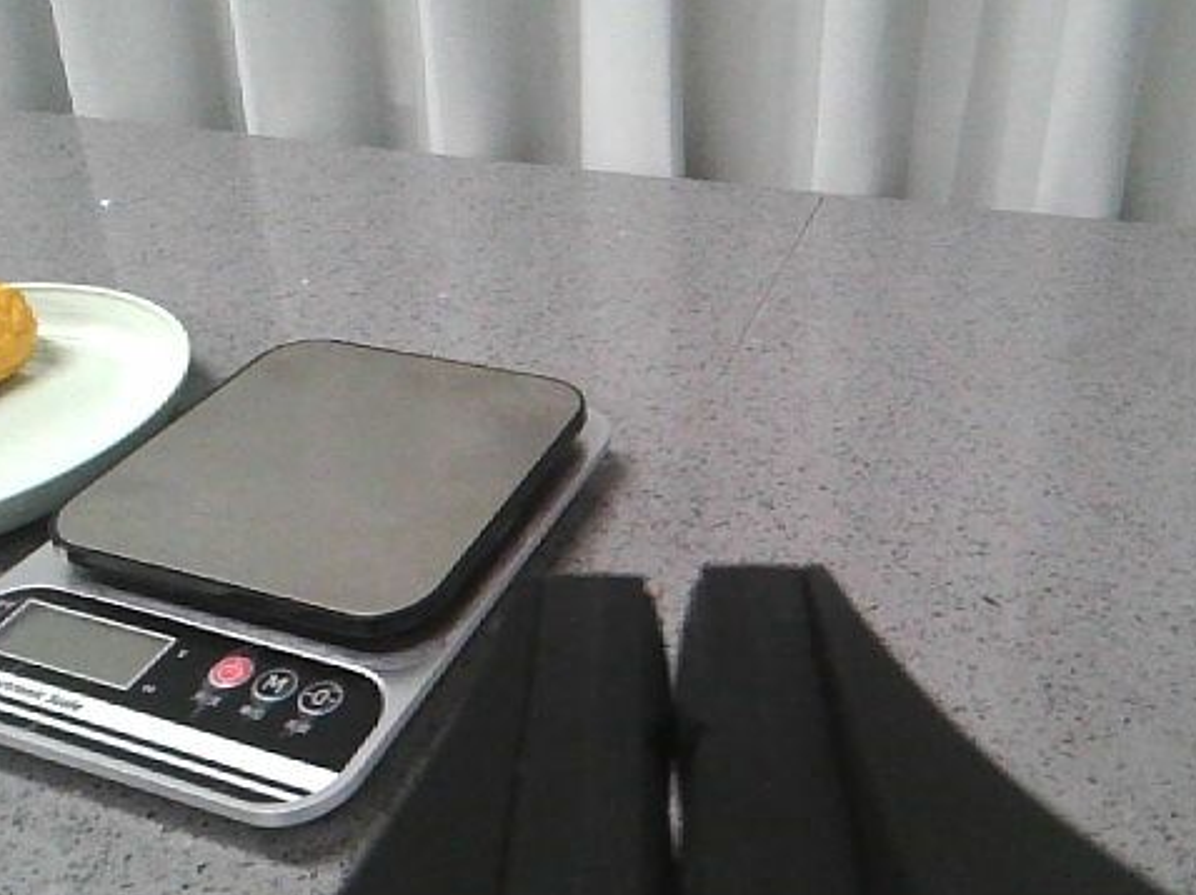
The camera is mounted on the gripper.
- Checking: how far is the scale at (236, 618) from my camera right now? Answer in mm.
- Around 367 millimeters.
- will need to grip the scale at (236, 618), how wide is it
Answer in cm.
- Around 19.5 centimeters.
